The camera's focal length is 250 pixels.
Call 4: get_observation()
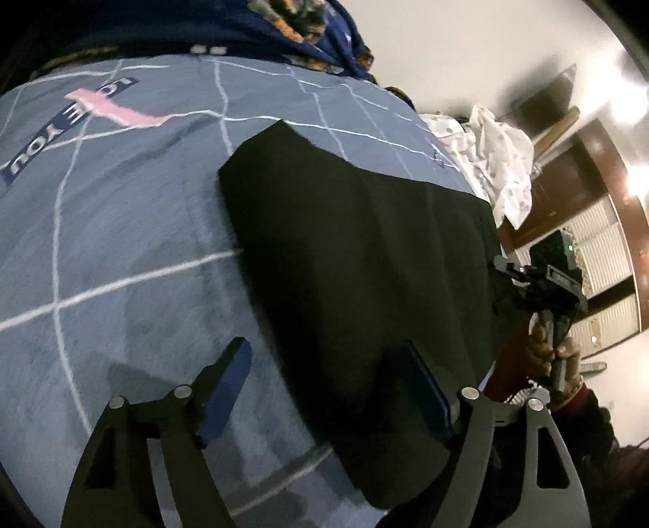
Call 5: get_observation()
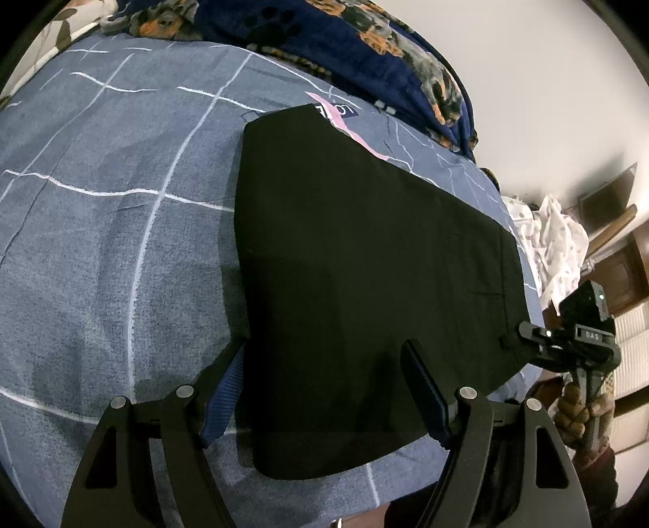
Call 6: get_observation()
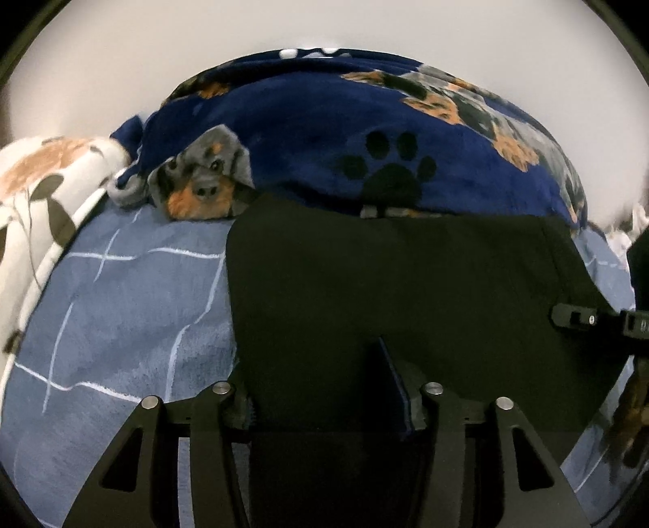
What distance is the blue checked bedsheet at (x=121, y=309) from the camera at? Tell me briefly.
0.126 m or so.
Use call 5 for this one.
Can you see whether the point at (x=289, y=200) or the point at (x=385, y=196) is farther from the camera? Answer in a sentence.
I'd go with the point at (x=385, y=196).
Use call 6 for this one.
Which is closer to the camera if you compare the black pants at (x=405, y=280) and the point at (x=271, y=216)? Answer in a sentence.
That would be the black pants at (x=405, y=280).
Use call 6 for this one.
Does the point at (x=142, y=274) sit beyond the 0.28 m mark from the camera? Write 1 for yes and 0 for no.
0
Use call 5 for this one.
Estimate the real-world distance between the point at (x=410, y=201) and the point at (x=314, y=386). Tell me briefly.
Just about 0.149 m.
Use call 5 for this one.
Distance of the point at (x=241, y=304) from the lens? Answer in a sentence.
That's 0.126 m.
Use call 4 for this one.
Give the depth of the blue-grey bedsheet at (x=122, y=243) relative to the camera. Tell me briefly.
About 0.099 m.
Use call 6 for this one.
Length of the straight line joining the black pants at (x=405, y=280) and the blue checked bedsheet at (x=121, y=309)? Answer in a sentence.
I get 0.186 m.
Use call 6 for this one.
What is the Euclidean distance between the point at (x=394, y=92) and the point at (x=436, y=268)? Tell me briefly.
Estimated: 0.174 m.
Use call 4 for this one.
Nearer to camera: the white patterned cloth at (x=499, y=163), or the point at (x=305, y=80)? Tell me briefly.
Closer: the point at (x=305, y=80)
